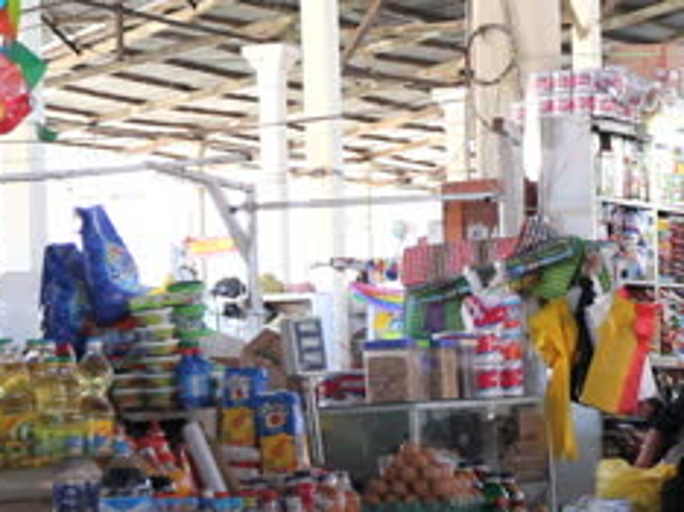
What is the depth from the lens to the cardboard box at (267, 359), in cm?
799.8
